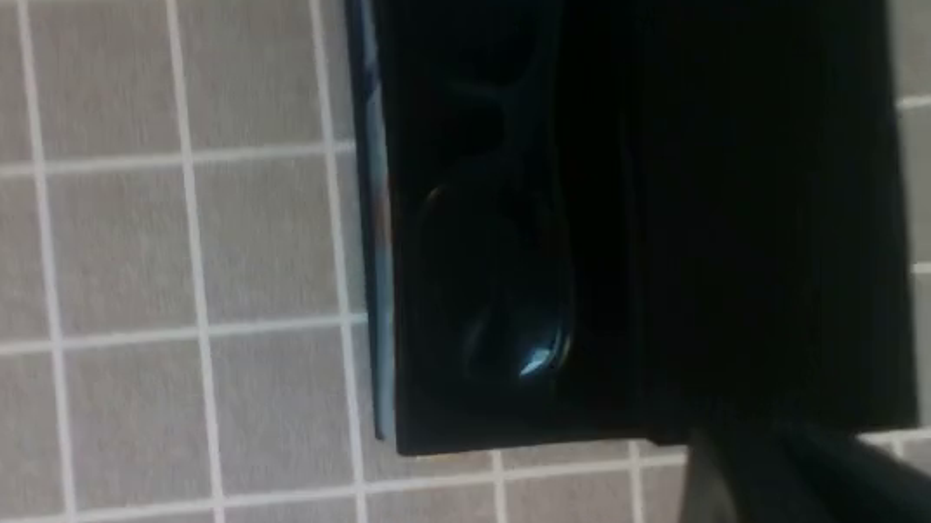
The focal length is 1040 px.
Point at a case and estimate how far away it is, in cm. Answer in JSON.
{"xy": [721, 148], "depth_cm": 26.3}
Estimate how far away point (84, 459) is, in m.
0.284
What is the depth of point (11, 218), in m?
0.282
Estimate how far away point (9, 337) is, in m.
0.282
